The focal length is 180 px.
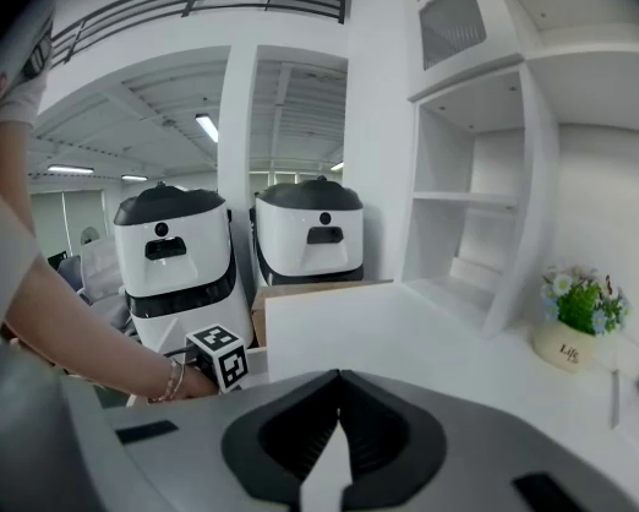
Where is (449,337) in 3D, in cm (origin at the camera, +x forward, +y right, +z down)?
(26.3, 23.6, 14.5)

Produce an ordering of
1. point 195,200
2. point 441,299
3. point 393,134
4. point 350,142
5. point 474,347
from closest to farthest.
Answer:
point 474,347, point 441,299, point 195,200, point 393,134, point 350,142

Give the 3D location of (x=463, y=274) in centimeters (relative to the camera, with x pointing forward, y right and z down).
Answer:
(48.0, 45.7, 5.1)

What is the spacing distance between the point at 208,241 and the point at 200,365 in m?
0.607

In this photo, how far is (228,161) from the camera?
128.3 centimetres

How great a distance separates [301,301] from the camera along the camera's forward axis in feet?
1.342

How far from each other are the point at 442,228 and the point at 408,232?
0.451ft

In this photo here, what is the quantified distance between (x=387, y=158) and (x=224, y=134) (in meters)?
1.187

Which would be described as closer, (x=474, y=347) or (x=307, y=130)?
(x=474, y=347)

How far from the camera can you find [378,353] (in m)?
0.251

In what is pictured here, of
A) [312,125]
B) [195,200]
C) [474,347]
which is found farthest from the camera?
[312,125]

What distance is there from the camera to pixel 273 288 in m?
0.659

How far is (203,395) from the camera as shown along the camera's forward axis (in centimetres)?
21.0

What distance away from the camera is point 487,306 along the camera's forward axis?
0.322 m

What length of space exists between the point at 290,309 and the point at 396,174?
2.705ft

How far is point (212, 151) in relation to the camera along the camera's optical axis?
3921 mm

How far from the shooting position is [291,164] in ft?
16.172

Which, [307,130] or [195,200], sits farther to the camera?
[307,130]

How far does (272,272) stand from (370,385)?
77.9 centimetres

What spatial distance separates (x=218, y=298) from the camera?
2.617ft

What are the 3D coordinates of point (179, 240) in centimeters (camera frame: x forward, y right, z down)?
(66.4, -56.2, -7.2)

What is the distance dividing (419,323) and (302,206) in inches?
24.42

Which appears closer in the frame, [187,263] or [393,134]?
[187,263]
